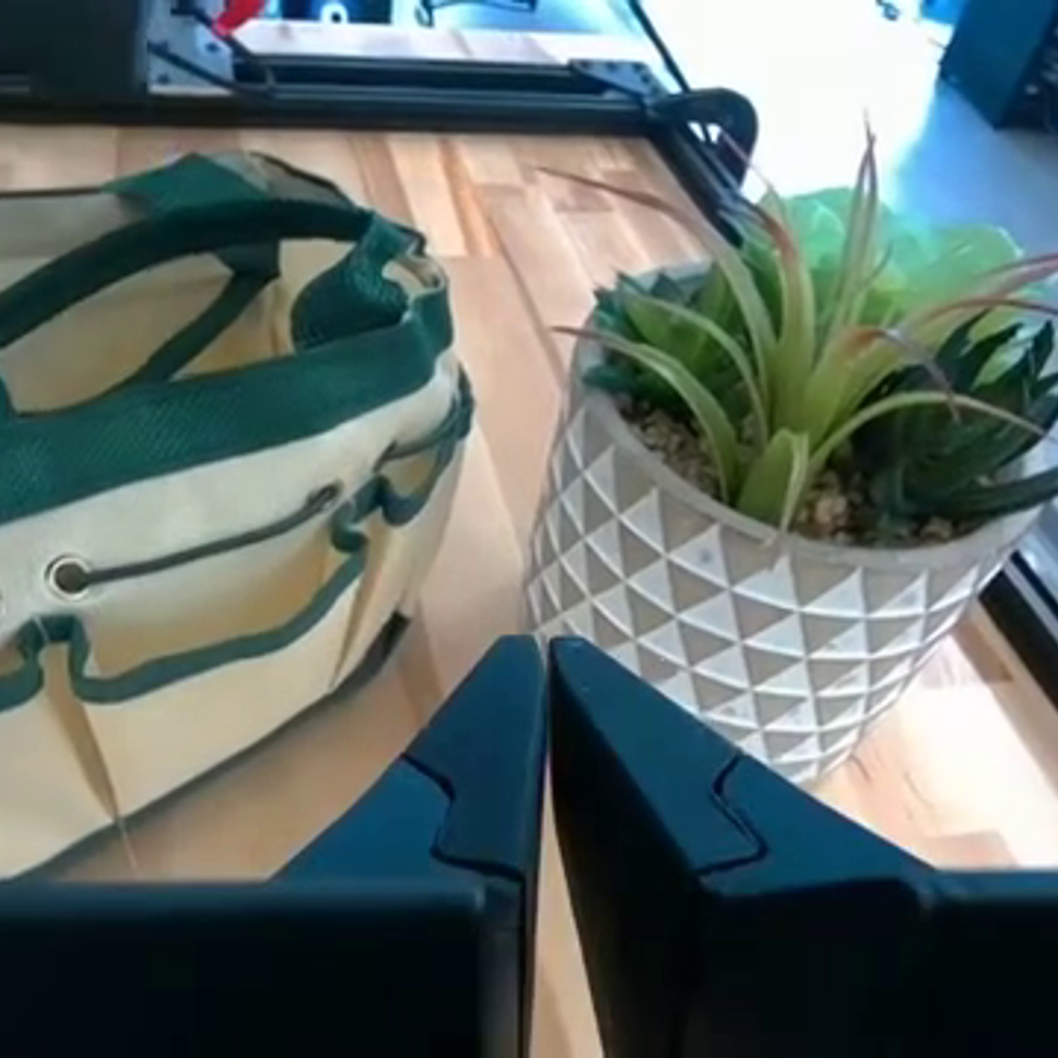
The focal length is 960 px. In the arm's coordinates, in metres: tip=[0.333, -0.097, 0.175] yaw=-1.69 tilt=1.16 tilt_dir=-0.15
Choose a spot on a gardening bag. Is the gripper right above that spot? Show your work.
Gardening bag: at (7, 559)
Where the gripper would land: below the image
Gap right in the image ~ -0.101 m
Gap up in the image ~ 0.069 m
Image right, in the arm's axes = (cos(yaw), sin(yaw)) = (cos(-1.69), sin(-1.69)) = (-0.119, -0.993)
Image up, in the arm's axes = (-sin(yaw), cos(yaw)) = (0.993, -0.119)
Move = gap right * image right + gap up * image up = -0.101 * (-0.119, -0.993) + 0.069 * (0.993, -0.119) = (0.081, 0.092) m
New position = tip + move = (0.333, -0.097) + (0.081, 0.092) = (0.414, -0.005) m
Distance to move = sqrt(0.081**2 + 0.092**2) = 0.123 m
Lined up (within 0.02 m)? 0.123 >= 0.02, so no
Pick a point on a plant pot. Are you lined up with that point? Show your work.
Plant pot: at (786, 603)
Where the gripper would land: below the image
Gap right in the image ~ 0.072 m
Gap up in the image ~ 0.087 m
Image right, in the arm's axes = (cos(yaw), sin(yaw)) = (cos(-1.69), sin(-1.69)) = (-0.119, -0.993)
Image up, in the arm's axes = (-sin(yaw), cos(yaw)) = (0.993, -0.119)
Move = gap right * image right + gap up * image up = 0.072 * (-0.119, -0.993) + 0.087 * (0.993, -0.119) = (0.078, -0.082) m
New position = tip + move = (0.333, -0.097) + (0.078, -0.082) = (0.411, -0.179) m
Distance to move = sqrt(0.078**2 + (-0.082)**2) = 0.113 m
Lined up (within 0.02 m)? 0.113 >= 0.02, so no
